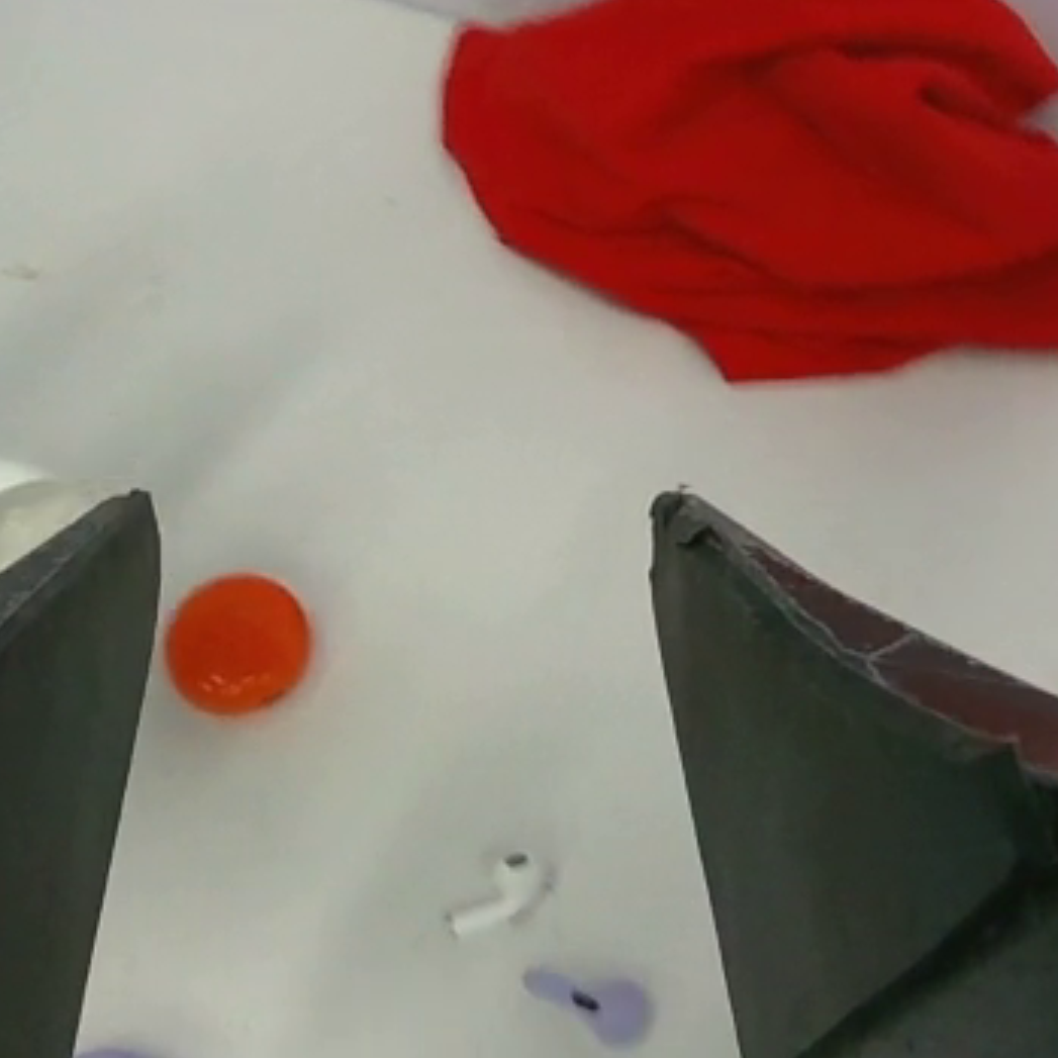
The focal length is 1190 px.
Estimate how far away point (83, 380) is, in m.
0.493
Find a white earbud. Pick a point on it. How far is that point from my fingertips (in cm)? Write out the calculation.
Where the fingertips would meet: at (403, 516), depth ≈ 14.9 cm
White earbud: at (522, 880), depth ≈ 34.6 cm
Forward = object depth - fingertip depth = 34.6 - 14.9 = 19.7 cm
Right of the fingertips ≈ 3.3 cm
Down from the fingertips ≈ 12.9 cm
Straight-line distance = √(forward² + right² + down²) = √(19.7² + 3.3² + 12.9²) = 23.8 cm
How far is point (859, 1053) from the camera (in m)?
0.083
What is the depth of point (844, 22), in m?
0.443
